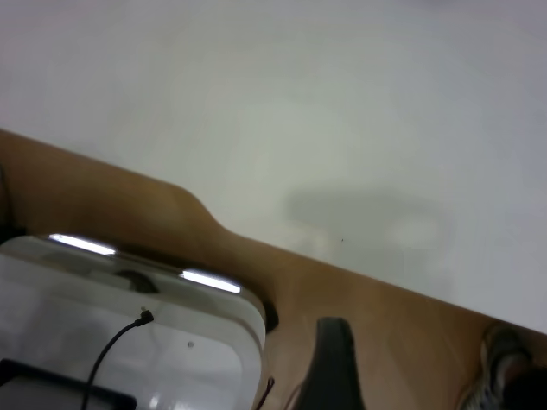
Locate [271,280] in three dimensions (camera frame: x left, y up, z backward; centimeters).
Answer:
(0.4, -18.5, -128.4)

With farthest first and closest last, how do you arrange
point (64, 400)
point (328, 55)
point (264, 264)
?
point (264, 264)
point (64, 400)
point (328, 55)

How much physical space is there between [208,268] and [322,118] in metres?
0.880

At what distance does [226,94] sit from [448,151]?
0.653 ft

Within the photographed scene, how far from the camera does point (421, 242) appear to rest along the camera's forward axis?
18.34 inches

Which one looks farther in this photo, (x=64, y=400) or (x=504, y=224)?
(x=64, y=400)

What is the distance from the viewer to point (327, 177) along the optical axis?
18.28 inches

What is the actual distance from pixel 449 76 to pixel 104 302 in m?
0.544

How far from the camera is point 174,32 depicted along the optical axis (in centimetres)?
46.0

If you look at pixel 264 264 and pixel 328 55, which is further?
pixel 264 264

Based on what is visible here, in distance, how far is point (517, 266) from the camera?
46.5 cm

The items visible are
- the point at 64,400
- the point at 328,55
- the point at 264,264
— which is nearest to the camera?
the point at 328,55

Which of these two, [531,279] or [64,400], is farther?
[64,400]

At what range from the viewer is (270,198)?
1.529ft

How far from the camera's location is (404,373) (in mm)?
1301

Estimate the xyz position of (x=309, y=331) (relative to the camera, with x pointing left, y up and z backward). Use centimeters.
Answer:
(-8.9, -31.4, -129.5)

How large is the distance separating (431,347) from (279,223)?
38.00 inches

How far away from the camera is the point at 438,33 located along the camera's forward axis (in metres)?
0.456

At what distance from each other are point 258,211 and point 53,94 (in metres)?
0.208

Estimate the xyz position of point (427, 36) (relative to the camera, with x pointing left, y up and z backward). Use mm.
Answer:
(-132, 144, -457)

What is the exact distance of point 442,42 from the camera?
45.7 cm

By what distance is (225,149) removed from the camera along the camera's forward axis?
0.465m

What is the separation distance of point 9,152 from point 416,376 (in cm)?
113.4
